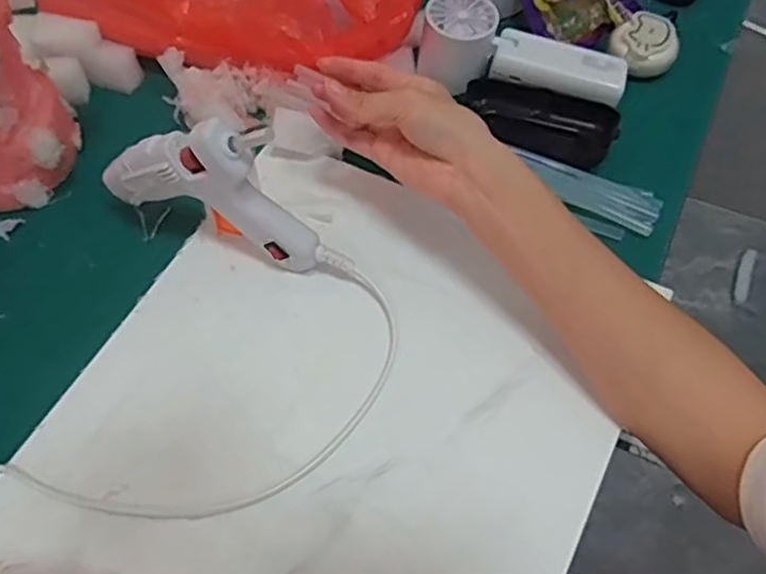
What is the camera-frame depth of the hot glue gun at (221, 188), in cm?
39.6
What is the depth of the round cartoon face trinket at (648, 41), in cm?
49.2
